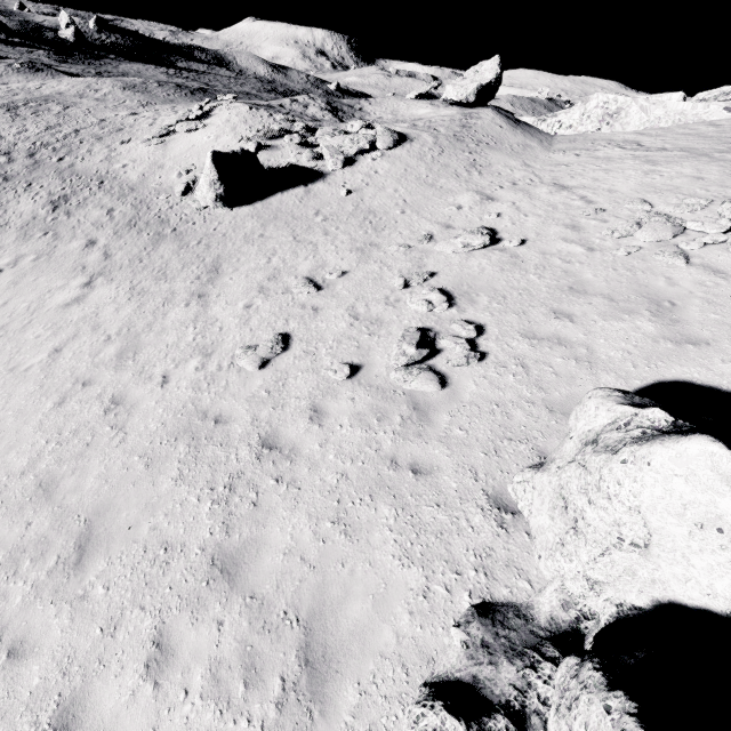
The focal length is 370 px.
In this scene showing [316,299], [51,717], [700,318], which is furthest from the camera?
[316,299]

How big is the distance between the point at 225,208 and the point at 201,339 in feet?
31.8

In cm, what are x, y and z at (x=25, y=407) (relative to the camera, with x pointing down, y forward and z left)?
(99, 870, 808)

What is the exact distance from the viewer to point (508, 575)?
472cm

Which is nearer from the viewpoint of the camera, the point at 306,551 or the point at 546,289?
the point at 306,551

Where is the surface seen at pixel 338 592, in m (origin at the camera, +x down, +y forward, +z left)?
(3.02, 4.88, 0.36)

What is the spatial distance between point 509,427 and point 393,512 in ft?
8.30

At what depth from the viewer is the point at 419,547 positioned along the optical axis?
16.9 ft

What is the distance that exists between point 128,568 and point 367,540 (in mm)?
3660

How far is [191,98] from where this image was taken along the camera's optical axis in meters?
38.1

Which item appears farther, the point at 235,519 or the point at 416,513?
the point at 235,519

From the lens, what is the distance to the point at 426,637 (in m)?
4.36

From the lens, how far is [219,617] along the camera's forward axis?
4.86 metres

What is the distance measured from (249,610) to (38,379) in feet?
28.7

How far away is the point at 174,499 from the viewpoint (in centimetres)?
633

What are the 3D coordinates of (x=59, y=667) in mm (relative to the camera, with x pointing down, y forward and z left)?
(3875, 4688, 3918)

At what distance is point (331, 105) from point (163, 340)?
28808 mm

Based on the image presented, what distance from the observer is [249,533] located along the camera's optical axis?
18.6 feet

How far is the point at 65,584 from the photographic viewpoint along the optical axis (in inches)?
215

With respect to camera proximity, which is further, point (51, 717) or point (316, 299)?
point (316, 299)

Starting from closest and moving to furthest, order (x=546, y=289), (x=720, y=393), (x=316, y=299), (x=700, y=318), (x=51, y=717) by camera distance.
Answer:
(x=51, y=717), (x=720, y=393), (x=700, y=318), (x=546, y=289), (x=316, y=299)

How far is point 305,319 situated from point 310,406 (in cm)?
324

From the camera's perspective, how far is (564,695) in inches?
120
